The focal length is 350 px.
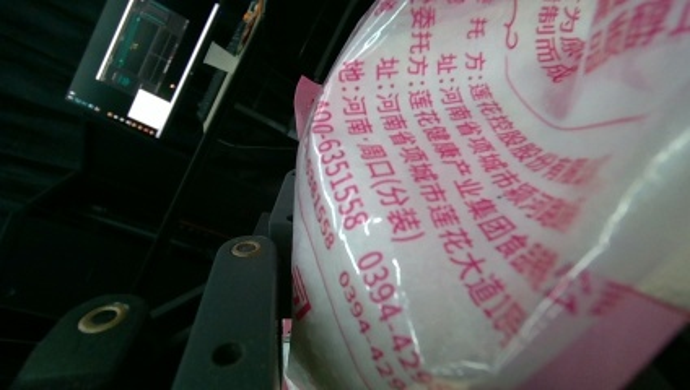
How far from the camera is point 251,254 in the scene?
0.258ft

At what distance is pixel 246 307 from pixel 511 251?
50mm

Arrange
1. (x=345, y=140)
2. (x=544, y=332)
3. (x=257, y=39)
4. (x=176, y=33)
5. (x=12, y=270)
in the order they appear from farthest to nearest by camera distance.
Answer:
(x=176, y=33)
(x=12, y=270)
(x=257, y=39)
(x=345, y=140)
(x=544, y=332)

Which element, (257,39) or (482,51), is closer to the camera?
(482,51)

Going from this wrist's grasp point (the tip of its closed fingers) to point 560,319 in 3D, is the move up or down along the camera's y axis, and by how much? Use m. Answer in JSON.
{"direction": "down", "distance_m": 0.019}

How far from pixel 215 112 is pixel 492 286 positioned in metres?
1.115

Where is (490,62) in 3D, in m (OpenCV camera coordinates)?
(0.037, -0.034, 0.090)

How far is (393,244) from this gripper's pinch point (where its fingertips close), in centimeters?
4.2

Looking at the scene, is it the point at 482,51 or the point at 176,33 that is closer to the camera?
the point at 482,51

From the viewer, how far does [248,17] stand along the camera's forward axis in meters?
1.292

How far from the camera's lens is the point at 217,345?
55 millimetres

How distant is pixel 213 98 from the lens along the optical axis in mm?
1364

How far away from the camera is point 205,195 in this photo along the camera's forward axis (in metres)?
1.677

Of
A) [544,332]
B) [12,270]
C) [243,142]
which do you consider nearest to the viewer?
[544,332]

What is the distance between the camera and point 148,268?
40.22 inches

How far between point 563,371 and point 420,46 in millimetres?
77

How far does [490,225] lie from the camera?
69 millimetres

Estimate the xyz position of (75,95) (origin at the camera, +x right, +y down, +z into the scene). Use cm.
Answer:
(-109.1, -40.7, 141.8)

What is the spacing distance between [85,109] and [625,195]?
6.120 feet

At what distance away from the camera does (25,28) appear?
1.535 m

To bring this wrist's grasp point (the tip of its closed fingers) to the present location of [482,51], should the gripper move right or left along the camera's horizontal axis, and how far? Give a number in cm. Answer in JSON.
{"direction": "right", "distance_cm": 2.5}

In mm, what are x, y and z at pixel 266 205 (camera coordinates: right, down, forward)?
(-384, 51, 1725)

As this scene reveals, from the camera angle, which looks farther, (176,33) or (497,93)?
(176,33)

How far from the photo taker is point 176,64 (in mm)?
1488

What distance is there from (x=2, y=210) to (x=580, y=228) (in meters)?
2.273

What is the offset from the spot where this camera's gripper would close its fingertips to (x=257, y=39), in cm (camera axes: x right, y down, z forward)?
(-26.3, -45.5, 91.3)
